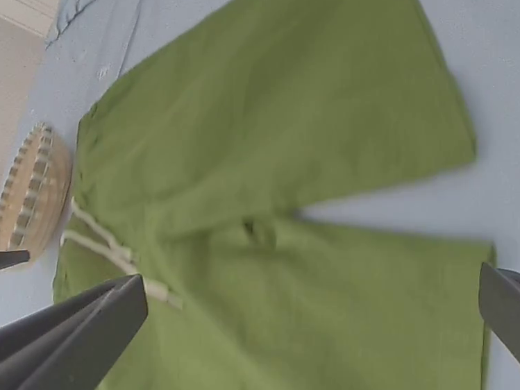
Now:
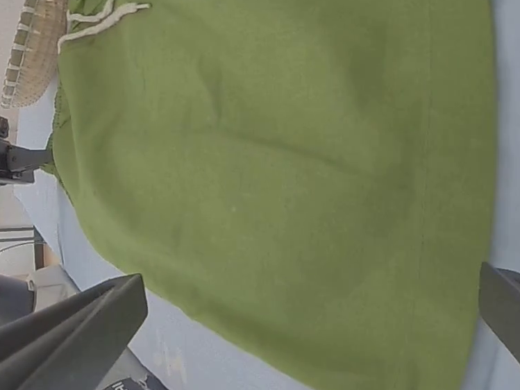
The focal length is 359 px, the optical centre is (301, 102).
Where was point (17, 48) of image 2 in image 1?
[18, 230]
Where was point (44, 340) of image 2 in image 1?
on the gripper
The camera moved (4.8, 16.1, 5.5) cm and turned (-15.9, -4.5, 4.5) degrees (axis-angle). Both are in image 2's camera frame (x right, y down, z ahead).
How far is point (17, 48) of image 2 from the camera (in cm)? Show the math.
Match in image 1: (18, 230)
Lens distortion: too large to triangulate
Depth ~ 42.1 cm
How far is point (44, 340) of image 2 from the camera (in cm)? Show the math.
Match in image 1: it moves with the camera, so can't triangulate
Depth ~ 5.0 cm
